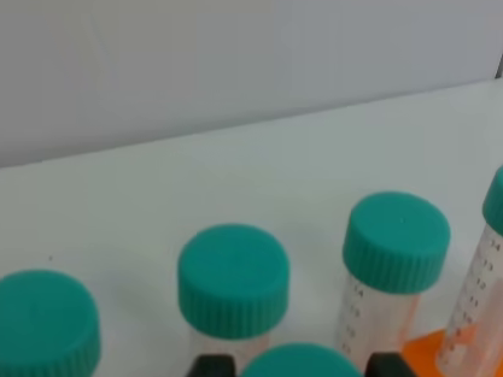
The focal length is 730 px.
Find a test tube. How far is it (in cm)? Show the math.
Position in the image: (232, 266)
Edges: (179, 295), (288, 300)
Size in pixels = sqrt((288 - 179)^2 + (300 - 295)^2) = 109 px
Actual size: about 2.0 cm
Distance = focal length * actual size / size in pixels = 730 * 2.0 / 109 = 13.4 cm
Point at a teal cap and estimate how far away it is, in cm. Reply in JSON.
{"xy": [34, 322], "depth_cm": 12.6}
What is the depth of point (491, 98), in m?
0.45
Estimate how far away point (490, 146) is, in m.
0.41
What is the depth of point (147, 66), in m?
0.35
